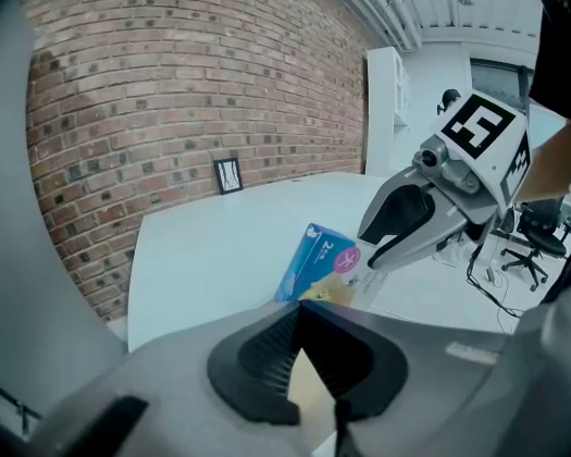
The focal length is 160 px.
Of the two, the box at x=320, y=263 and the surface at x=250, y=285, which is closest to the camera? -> The box at x=320, y=263 is in front.
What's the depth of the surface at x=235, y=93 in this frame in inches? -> It's about 23.3in away.
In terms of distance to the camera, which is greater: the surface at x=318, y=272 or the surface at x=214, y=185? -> The surface at x=214, y=185, by depth.
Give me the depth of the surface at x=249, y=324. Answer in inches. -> Approximately 3.0in.
